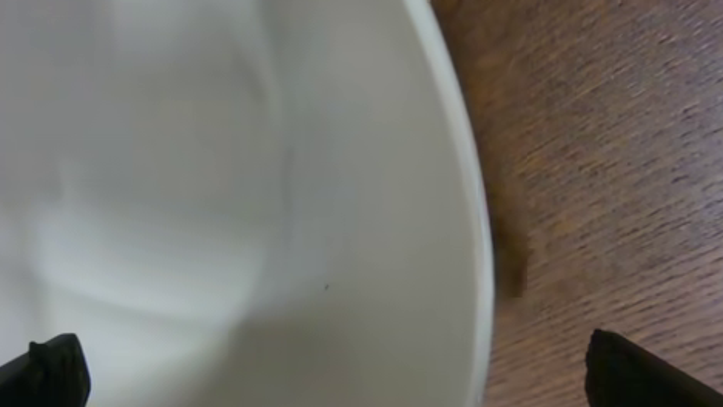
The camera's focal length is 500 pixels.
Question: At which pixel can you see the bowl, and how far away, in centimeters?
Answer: (145, 134), 12.0 centimetres

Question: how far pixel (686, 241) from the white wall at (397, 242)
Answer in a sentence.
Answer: I don't see the white wall anywhere in the frame.

